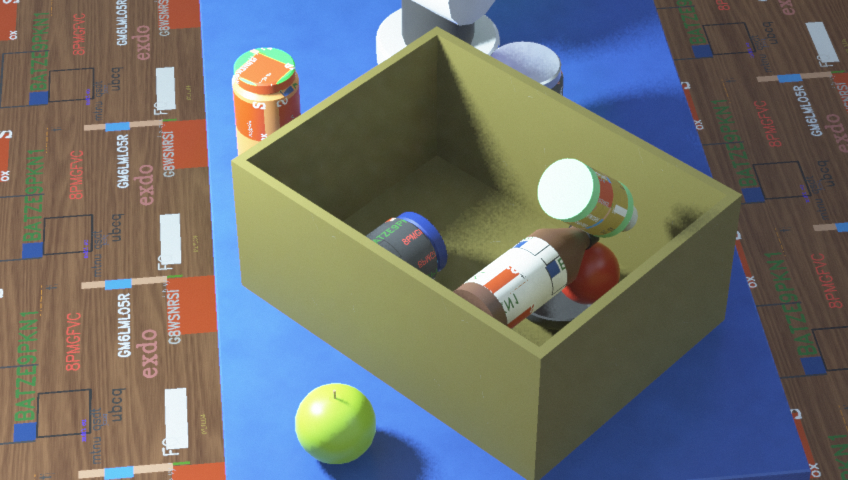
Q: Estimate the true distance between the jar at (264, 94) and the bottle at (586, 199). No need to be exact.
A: approx. 0.4 m
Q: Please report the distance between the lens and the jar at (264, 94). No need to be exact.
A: approx. 2.1 m
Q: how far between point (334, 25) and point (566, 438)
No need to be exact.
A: approx. 0.7 m
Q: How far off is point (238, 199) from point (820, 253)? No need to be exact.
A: approx. 1.3 m
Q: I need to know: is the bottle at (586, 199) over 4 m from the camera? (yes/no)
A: no
